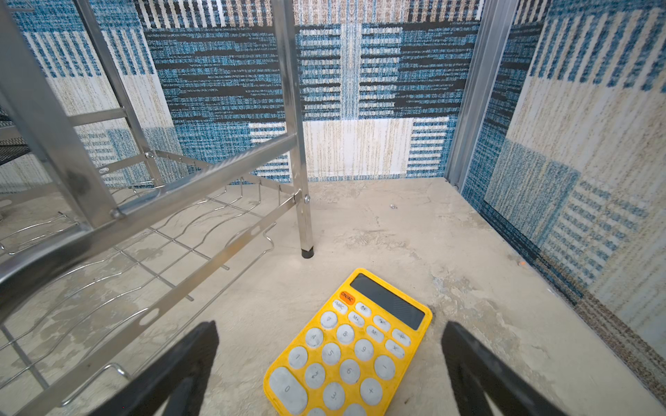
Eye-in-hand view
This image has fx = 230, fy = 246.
Describe the yellow calculator's position with the gripper's fingertips as the reference point: three values x, y, z in centimeters, camera axes x right, y down, z forward.
=> (1.8, 6.4, 10.0)
